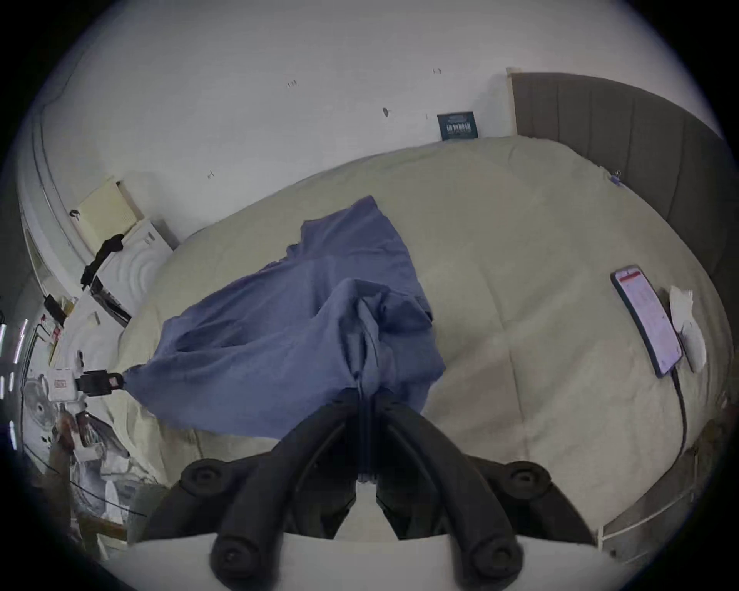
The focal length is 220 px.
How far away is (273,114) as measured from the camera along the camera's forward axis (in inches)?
27.89

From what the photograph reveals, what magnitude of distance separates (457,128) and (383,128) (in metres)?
0.341

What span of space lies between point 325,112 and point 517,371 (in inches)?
43.00

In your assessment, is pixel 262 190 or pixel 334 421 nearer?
pixel 334 421

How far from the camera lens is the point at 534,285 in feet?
0.713

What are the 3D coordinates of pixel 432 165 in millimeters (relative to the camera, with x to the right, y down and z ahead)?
(181, -374, 538)

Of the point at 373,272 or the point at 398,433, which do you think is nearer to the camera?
the point at 398,433

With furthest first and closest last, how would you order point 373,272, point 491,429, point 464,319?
1. point 373,272
2. point 464,319
3. point 491,429

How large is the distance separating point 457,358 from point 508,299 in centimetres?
9.6

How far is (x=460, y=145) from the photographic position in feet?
2.064

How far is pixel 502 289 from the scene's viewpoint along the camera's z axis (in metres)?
0.230

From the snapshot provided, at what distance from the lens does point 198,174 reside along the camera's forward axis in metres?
0.874

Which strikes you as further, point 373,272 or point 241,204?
point 241,204

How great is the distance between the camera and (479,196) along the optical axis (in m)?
0.362

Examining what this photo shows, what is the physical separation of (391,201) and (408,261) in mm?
208

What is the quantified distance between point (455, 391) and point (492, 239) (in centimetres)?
22.4

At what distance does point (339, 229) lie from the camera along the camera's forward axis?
39.4cm

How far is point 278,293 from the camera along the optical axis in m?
0.305

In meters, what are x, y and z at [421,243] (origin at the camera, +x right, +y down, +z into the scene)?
(0.080, -0.080, 0.323)

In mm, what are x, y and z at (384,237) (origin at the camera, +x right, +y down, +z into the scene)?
(24, -95, 344)

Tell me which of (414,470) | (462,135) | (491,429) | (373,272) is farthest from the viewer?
(462,135)

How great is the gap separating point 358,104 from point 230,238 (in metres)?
0.770

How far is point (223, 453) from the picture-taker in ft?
0.615
